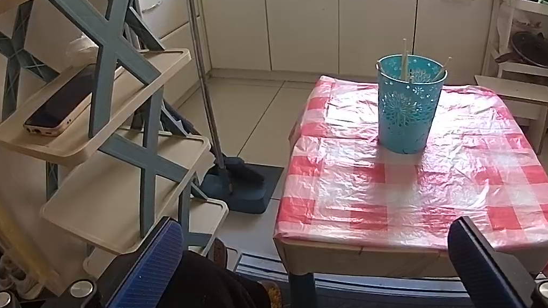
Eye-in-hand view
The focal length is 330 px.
Operator: From where the camera stands, is the red-and-white checked cloth or the mop closer?
Robot: red-and-white checked cloth
Operator: Compute the depth of the small stool in camera coordinates. (Unit: metres) Number only.
Robot: 1.15
Operator: Camera distance of the phone? (Unit: metres) Number only.
Robot: 0.32
Operator: Determine the distance from the mop at (235, 175) to the phone at (61, 106). (Unit: metres) Number only.
Robot: 0.78
Operator: What would you say the width of the teal perforated holder is? (Unit: metres) Number only.
Robot: 0.11
Operator: What's the 3D distance the blue-and-cream folding rack at (101, 79) to the small stool at (519, 98)? (Unit: metres) Number only.
Robot: 1.36
Operator: From where this photo was taken, how far away is the blue-and-cream folding rack? (Unit: metres) Number only.
Robot: 0.28
